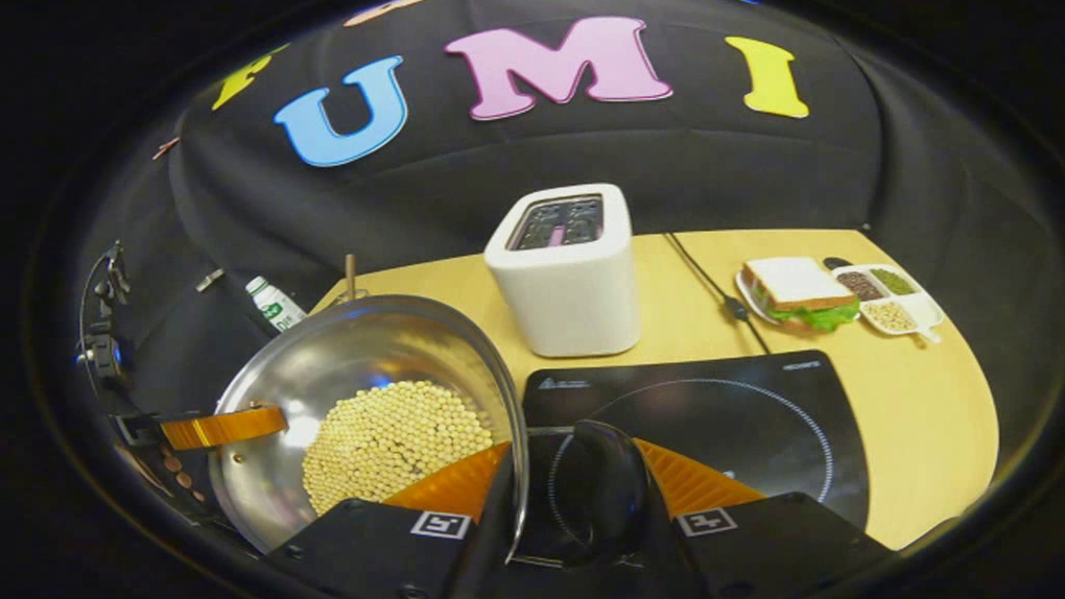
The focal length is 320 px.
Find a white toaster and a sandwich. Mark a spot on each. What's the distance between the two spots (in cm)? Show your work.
White toaster: pixel (567, 271), depth ≈ 22.9 cm
Sandwich: pixel (797, 292), depth ≈ 25.6 cm
Gap in the image plane ≈ 23.8 cm
Depth gap = 25.6 − 22.9 = 2.7 cm
Distance = √(gap in the image plane² + depth gap²) = √(23.8² + 2.7²) = 24.0 cm
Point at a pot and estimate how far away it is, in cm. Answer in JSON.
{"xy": [369, 365], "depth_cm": 21.7}
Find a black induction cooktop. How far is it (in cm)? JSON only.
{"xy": [734, 417], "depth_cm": 19.7}
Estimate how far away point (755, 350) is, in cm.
27.3
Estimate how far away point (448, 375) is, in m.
0.204
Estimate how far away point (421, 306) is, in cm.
18.4
